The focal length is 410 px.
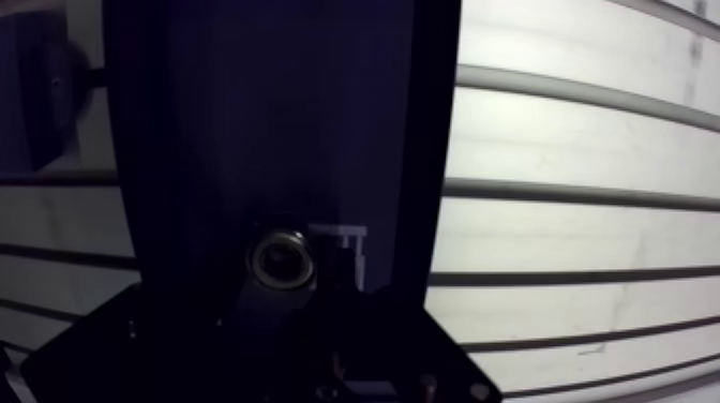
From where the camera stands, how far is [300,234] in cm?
17.6

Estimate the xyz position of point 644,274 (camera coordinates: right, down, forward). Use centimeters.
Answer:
(17.9, 3.9, 20.7)

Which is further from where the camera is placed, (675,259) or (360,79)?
(675,259)

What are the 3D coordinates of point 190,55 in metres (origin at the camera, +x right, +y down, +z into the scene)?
(-0.066, -0.063, 0.146)

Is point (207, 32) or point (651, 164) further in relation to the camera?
point (651, 164)

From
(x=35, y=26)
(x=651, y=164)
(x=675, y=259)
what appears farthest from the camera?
(x=675, y=259)

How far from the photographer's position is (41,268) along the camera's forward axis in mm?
202

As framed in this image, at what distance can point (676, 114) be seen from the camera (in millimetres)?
164

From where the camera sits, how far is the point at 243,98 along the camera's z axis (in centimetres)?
15.5

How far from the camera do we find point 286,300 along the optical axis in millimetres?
202

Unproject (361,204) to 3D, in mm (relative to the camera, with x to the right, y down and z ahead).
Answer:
(2, -4, 175)

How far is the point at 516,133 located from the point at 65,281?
264mm

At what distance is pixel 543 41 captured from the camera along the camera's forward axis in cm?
14.9

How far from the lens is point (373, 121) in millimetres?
159

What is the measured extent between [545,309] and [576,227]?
5.3cm

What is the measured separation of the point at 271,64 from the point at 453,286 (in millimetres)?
138

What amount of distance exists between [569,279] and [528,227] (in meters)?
0.050

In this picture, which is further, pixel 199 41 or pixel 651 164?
pixel 651 164

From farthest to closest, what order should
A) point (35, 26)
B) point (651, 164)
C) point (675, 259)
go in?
point (675, 259), point (651, 164), point (35, 26)

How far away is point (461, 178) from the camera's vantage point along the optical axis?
181 millimetres

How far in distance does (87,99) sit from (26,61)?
3.7cm

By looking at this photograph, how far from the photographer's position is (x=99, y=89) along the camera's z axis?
156 millimetres

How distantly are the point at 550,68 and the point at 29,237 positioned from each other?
294mm
